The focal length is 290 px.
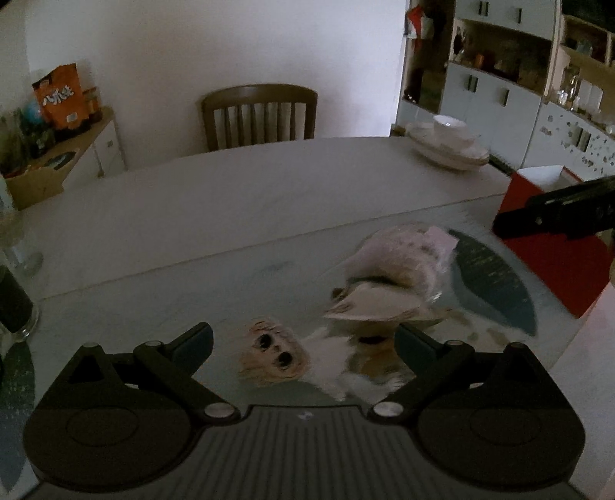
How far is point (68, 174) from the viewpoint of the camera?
0.484 metres

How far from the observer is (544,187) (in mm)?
411

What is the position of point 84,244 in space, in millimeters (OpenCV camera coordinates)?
(-327, -20, 337)

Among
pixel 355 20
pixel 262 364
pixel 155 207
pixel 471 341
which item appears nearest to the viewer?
pixel 262 364

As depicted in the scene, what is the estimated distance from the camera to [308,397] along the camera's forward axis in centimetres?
21.4

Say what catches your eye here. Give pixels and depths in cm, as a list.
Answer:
- round mat (496, 285): 30.8 cm

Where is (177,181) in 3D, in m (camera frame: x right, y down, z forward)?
(-0.223, -0.133, 0.459)

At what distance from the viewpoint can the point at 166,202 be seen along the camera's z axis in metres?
0.413

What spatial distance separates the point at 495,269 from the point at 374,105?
1215 mm

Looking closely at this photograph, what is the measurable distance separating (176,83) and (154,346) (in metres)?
1.157

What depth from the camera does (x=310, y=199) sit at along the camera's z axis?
42.4 centimetres

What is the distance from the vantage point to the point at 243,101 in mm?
1002

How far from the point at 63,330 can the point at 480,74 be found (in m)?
2.789

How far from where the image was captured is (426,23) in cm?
203.1

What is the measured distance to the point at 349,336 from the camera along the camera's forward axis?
0.228 meters

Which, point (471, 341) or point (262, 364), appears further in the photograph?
point (471, 341)

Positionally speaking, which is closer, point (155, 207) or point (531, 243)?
point (531, 243)

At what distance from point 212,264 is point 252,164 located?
0.254 m
